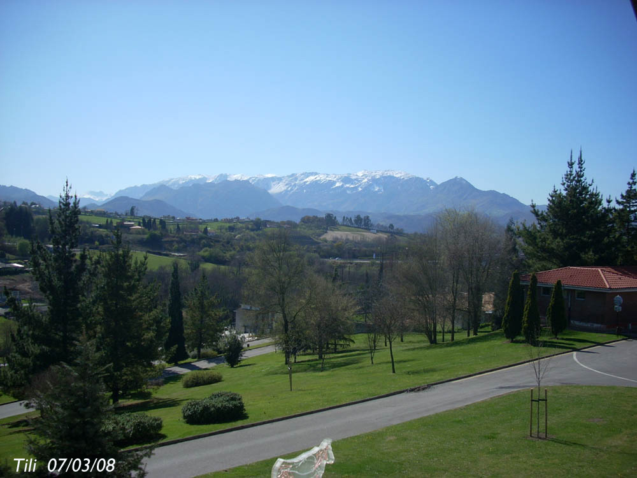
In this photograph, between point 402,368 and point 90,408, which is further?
point 402,368

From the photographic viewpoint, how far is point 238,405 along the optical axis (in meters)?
16.4

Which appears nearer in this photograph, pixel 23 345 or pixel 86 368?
pixel 86 368

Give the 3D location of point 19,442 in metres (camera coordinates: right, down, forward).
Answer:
(-11.80, 8.03, 16.23)

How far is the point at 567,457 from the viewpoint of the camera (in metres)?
9.96

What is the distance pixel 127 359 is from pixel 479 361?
21037 millimetres

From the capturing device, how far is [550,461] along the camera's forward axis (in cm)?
984

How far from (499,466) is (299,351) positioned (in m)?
33.6

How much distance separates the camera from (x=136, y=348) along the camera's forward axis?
25.9m

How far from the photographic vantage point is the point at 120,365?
2475 centimetres

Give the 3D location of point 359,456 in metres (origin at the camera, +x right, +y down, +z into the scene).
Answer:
(1.10, 5.79, 10.99)

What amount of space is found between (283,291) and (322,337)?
6.21 metres

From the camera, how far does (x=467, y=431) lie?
40.5ft

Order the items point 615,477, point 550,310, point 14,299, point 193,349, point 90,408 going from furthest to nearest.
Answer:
point 193,349 → point 550,310 → point 14,299 → point 615,477 → point 90,408

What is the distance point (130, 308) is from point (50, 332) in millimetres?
4357

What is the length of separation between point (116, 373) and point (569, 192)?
138ft

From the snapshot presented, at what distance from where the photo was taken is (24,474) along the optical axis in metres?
6.08

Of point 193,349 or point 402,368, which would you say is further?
point 193,349

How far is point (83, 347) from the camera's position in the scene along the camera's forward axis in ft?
25.0

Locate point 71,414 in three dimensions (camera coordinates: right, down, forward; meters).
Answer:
(-4.08, 2.89, 6.79)

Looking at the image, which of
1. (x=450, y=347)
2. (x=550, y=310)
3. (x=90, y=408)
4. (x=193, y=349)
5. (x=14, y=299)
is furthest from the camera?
(x=193, y=349)

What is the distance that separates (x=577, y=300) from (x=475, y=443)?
25463 millimetres

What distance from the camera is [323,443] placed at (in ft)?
25.8
